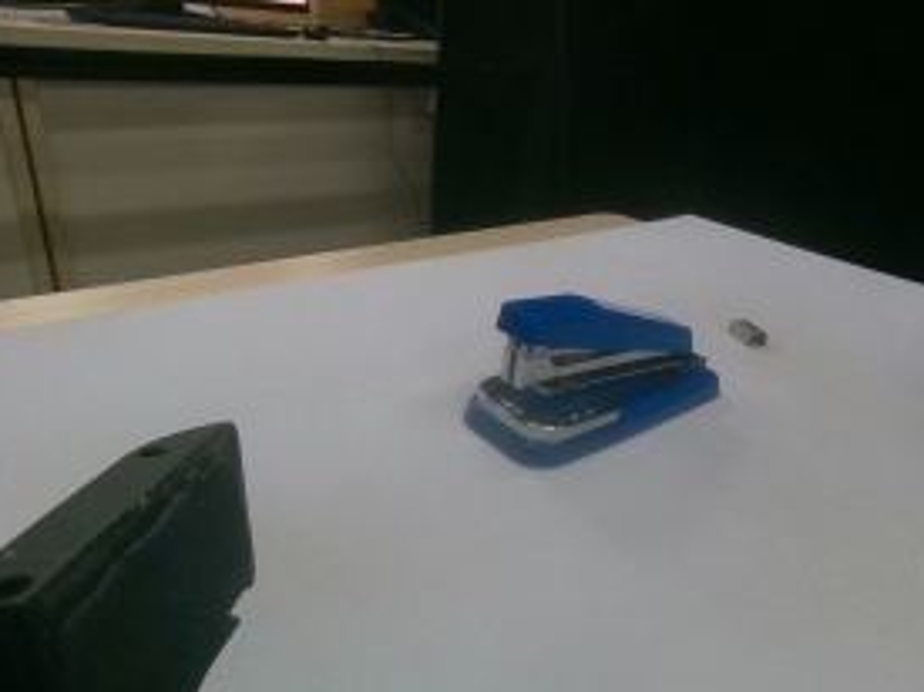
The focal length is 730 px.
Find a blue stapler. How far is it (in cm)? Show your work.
Pixel: (606, 374)
Opposite edges: (577, 460), (615, 306)
Apparent span = sqrt((615 - 577)^2 + (460 - 306)^2) = 159 px
Actual span: about 6.9 cm
Depth = focal length * actual span / apparent span = 730 * 6.9 / 159 = 31.7 cm
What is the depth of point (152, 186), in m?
1.429
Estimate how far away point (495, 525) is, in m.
0.269
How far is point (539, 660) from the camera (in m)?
0.214
